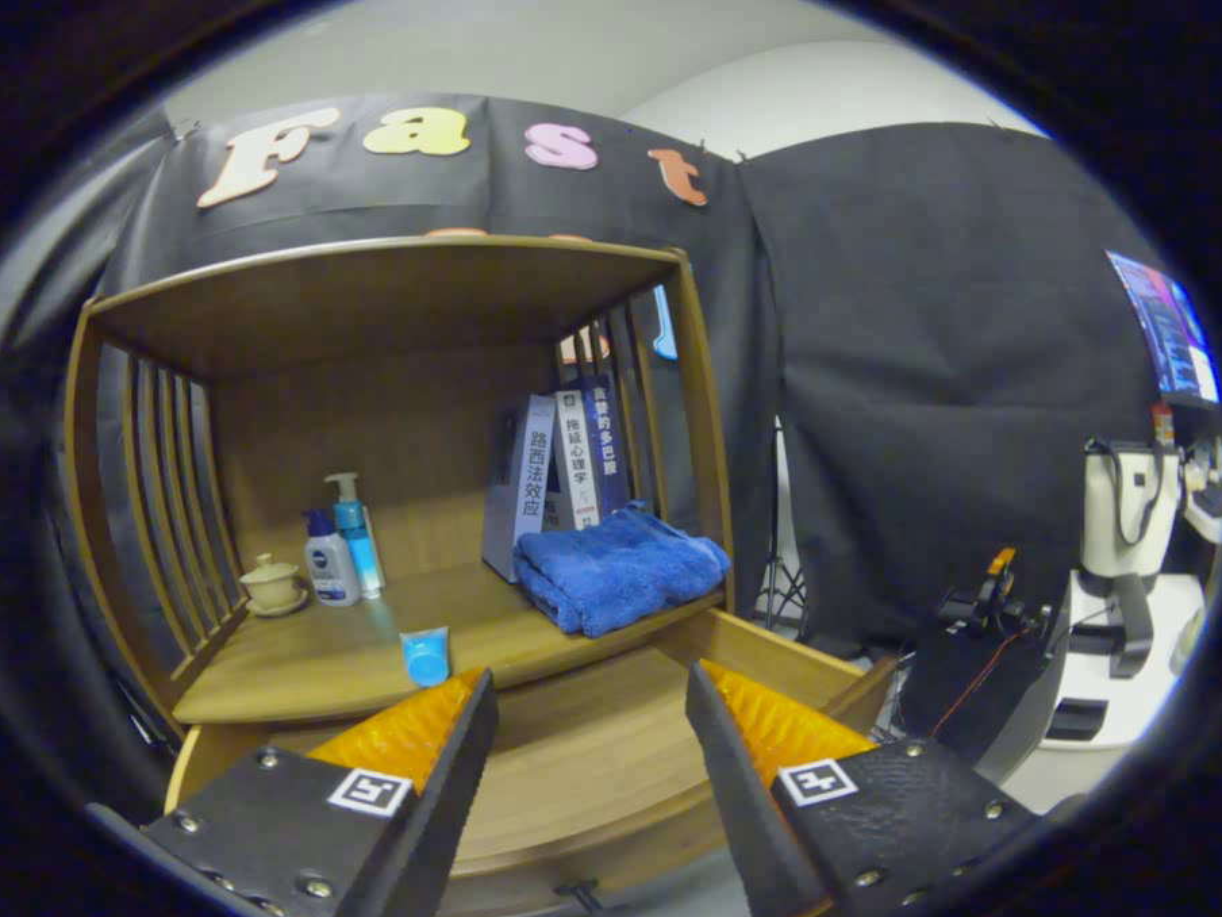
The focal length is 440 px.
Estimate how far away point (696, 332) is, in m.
0.377
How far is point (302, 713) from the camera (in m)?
0.242
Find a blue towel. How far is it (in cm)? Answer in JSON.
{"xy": [619, 570], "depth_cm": 36.1}
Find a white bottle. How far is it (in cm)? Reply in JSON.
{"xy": [326, 549], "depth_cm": 45.4}
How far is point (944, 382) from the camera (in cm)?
77.1
